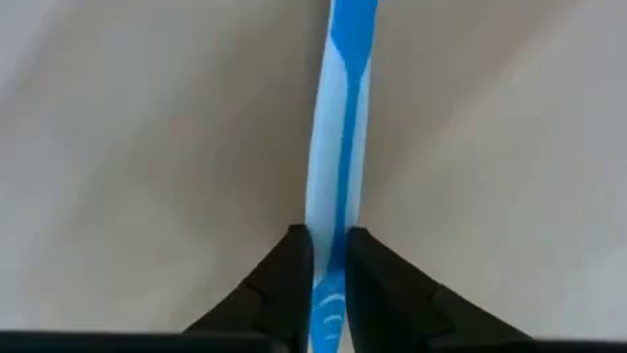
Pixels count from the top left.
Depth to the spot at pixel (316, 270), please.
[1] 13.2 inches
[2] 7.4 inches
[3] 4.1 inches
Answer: [3]
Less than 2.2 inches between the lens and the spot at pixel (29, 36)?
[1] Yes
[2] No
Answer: [2]
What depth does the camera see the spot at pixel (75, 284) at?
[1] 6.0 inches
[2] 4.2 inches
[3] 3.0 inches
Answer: [2]
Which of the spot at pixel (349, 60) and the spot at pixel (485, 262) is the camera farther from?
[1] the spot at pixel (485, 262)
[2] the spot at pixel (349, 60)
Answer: [1]
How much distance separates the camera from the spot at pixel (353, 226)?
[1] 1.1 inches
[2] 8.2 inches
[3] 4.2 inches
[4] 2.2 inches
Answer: [3]
